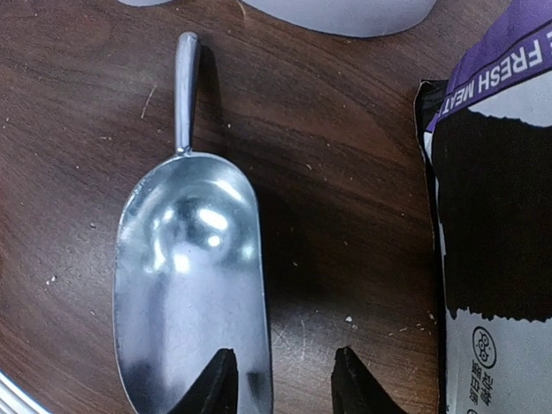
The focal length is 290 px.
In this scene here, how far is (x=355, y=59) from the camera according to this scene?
0.437ft

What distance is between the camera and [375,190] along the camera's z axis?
0.136 m

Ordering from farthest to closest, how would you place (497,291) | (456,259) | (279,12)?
(279,12) → (456,259) → (497,291)

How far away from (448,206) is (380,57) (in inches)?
3.35

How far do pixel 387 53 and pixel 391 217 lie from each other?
87 mm

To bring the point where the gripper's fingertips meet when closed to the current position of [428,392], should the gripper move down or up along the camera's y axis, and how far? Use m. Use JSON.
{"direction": "down", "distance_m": 0.063}

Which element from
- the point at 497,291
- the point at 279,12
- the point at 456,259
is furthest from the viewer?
the point at 279,12

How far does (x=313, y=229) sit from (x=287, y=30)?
0.102m

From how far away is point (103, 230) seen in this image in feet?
0.438

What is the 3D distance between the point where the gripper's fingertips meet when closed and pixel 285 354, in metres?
0.051

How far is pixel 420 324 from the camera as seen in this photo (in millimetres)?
138

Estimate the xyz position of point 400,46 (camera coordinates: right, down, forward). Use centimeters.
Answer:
(6.5, -8.6, 13.3)

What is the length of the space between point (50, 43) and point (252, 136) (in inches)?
6.10

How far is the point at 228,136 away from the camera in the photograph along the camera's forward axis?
5.25 inches

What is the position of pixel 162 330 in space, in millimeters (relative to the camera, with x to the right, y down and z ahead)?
(-43, 46, 94)

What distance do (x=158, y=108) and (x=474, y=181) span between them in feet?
0.460

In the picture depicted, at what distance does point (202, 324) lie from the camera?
3.81 inches

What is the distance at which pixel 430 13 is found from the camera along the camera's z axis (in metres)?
0.133

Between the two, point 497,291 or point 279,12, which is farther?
point 279,12

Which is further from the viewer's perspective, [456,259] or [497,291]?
[456,259]

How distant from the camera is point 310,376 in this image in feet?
0.453

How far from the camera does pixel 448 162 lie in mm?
95

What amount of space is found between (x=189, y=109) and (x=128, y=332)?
0.293 feet

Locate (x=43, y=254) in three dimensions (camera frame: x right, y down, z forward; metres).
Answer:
(-0.141, 0.029, 0.133)

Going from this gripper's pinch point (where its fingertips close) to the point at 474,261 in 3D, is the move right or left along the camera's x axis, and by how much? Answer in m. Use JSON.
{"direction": "right", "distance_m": 0.065}

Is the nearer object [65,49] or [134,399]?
[134,399]

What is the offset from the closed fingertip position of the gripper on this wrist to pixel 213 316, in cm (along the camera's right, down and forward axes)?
(-2.6, -1.4, 0.6)
